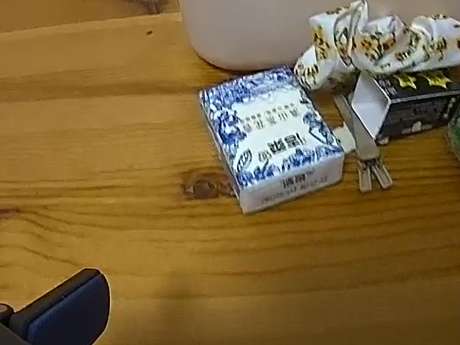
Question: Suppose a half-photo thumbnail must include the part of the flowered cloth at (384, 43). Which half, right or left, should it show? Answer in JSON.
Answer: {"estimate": "right"}

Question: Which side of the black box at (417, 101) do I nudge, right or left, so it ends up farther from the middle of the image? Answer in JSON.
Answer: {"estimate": "left"}

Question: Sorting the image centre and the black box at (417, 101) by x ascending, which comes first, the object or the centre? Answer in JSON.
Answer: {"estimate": "the centre"}

